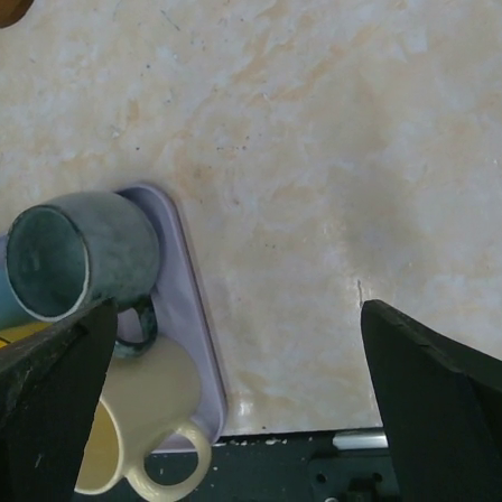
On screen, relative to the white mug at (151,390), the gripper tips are higher.
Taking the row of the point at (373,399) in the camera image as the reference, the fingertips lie above it.
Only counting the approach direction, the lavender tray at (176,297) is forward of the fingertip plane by 11 centimeters.
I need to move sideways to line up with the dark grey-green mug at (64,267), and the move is 14 centimeters to the left.
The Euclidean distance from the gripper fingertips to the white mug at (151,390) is 19 centimeters.
